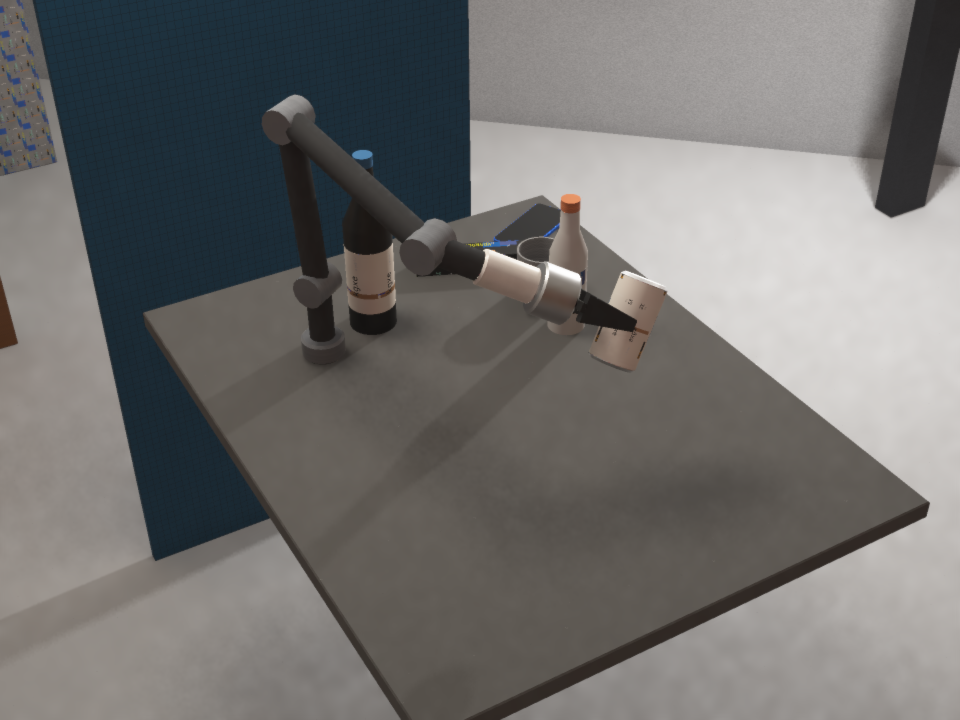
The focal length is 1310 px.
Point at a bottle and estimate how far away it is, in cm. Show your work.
Location: (368, 266)
Endpoints: (345, 267), (393, 264)
Apparent span = sqrt((393 - 345)**2 + (267 - 264)**2) = 48 px
Real span ~ 7.4 cm
Distance from the camera = focal length * real span / apparent span = 1310 * 7.4 / 48 = 202.0 cm
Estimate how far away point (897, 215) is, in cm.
400.4
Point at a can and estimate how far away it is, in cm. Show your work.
Location: (637, 306)
Endpoints: (610, 366), (645, 278)
Apparent span = sqrt((645 - 610)**2 + (366 - 278)**2) = 95 px
Real span ~ 12.3 cm
Distance from the camera = focal length * real span / apparent span = 1310 * 12.3 / 95 = 169.6 cm
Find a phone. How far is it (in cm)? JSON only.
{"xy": [532, 224], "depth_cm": 235.1}
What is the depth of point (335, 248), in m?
2.65
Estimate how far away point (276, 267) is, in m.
2.60
